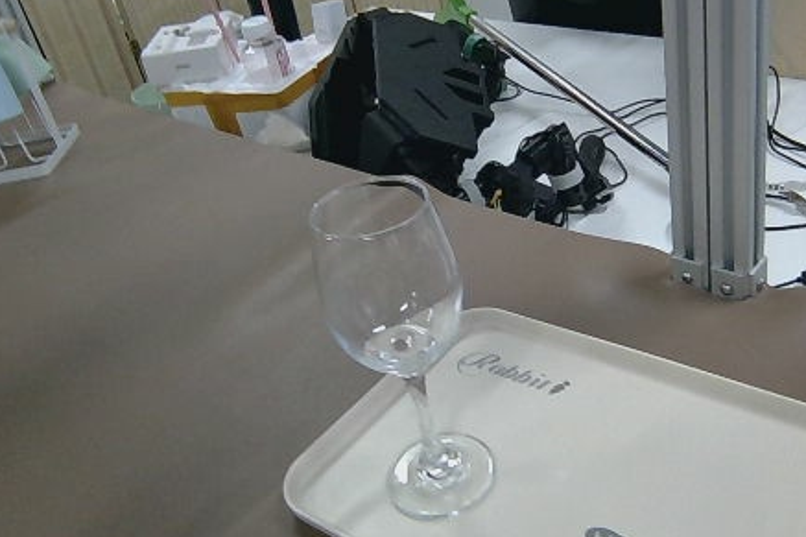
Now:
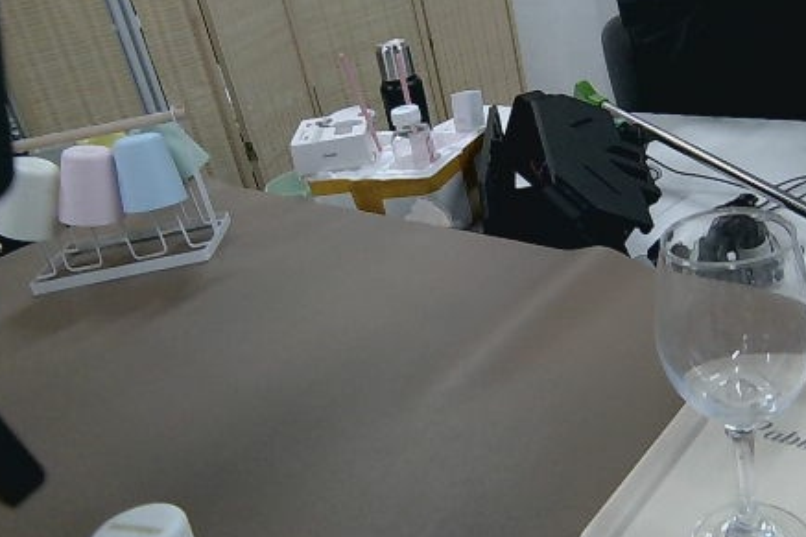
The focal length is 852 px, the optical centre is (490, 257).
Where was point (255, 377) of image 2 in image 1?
[61, 300]
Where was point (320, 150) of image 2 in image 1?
[172, 61]
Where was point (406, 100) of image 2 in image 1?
[265, 9]
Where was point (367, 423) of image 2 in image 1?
[150, 349]
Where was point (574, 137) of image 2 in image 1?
[410, 59]
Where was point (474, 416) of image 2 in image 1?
[247, 344]
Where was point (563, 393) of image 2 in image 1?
hidden
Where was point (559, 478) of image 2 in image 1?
[302, 407]
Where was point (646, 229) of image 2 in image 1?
[470, 155]
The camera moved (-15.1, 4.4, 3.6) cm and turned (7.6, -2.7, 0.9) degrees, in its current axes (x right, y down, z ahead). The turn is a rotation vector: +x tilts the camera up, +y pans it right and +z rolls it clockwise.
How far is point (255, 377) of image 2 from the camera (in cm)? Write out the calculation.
In image 1: (61, 300)
Lens distortion: small
Corrected for the turn = (61, 300) rotated by (-7.6, 2.7, -0.9) degrees = (105, 419)
Disparity in x = 105 - 255 = -150 px
Pixels from centre = 105 - 490 = -385 px
Depth = (focal length * move right - pixels from centre * move ahead) / disparity = (852 * (-15.1) - (-385) * 3.6) / (-150) = (-12865.2 - (-1386)) / (-150) = -11479.2 / (-150) = 76.5 cm
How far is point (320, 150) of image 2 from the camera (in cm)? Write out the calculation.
In image 1: (172, 61)
Lens distortion: small
Corrected for the turn = (172, 61) rotated by (-7.6, 2.7, -0.9) degrees = (221, 184)
Disparity in x = 221 - 320 = -99 px
Pixels from centre = 221 - 490 = -269 px
Depth = (focal length * move right - pixels from centre * move ahead) / disparity = (852 * (-15.1) - (-269) * 3.6) / (-99) = (-12865.2 - (-968.4)) / (-99) = -11896.8 / (-99) = 120.2 cm
